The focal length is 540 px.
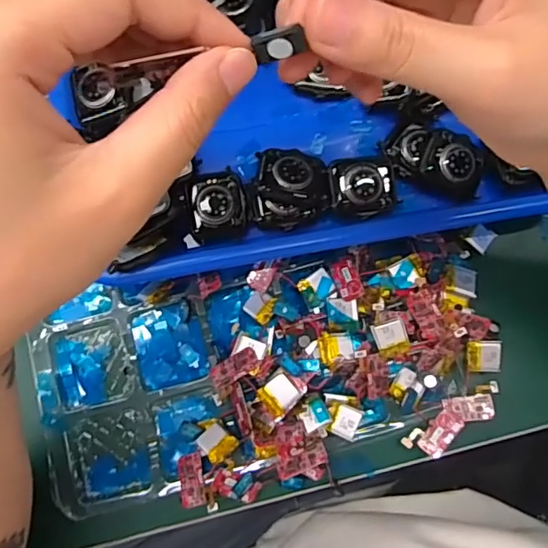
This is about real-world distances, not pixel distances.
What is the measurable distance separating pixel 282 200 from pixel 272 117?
59 mm

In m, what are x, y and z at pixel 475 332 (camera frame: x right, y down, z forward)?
(0.121, 0.035, 0.325)

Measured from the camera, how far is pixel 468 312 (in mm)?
318

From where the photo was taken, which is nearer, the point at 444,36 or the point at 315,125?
the point at 444,36

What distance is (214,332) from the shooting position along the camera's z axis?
1.114 feet

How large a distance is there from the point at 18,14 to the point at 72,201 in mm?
41

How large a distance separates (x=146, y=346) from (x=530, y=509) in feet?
1.055

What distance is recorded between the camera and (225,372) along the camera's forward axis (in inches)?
12.71

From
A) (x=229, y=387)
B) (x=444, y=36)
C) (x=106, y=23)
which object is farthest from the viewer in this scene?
(x=229, y=387)

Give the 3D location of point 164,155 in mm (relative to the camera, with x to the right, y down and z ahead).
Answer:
(-29, -31, 141)

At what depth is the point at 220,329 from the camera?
33.8cm

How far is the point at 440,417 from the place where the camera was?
12.79 inches

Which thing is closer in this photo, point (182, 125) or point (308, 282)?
point (182, 125)

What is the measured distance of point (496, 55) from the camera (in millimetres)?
147

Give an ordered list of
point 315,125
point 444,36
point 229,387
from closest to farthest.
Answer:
point 444,36, point 229,387, point 315,125

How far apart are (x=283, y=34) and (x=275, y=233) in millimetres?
193

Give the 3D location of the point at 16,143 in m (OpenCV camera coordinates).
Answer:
(-0.057, -0.029, 0.121)

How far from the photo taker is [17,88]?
0.386 feet

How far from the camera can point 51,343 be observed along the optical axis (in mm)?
336

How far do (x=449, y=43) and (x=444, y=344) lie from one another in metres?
0.209

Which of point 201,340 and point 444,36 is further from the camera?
point 201,340

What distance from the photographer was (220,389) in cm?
32.1

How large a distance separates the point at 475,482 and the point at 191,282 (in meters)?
0.275
